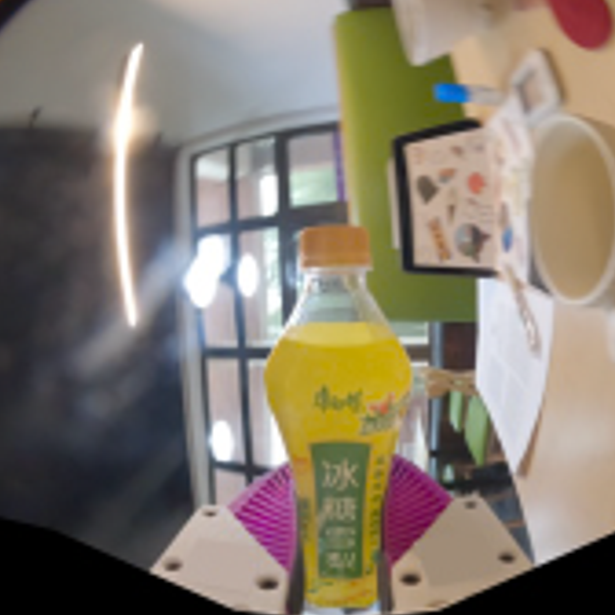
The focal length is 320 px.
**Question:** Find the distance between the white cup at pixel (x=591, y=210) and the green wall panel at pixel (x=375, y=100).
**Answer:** Roughly 106.6 cm.

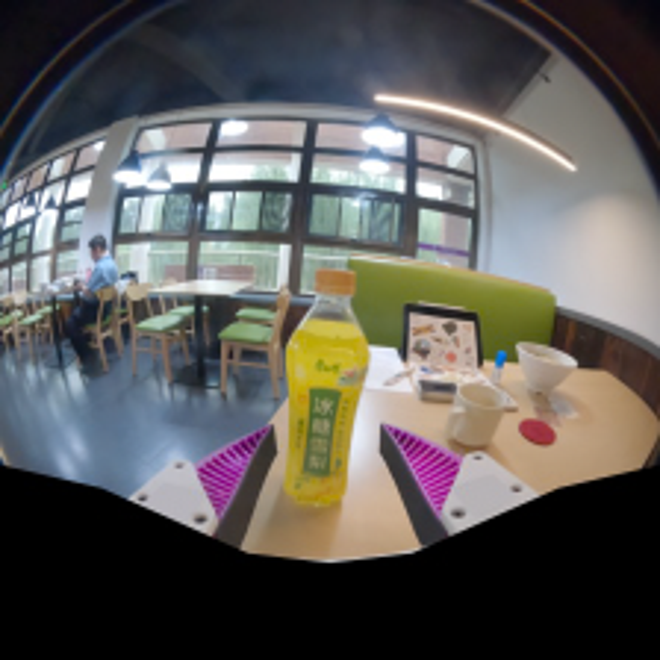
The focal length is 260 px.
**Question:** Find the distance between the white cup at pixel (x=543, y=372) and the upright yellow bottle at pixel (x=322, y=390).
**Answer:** Roughly 57.5 cm.

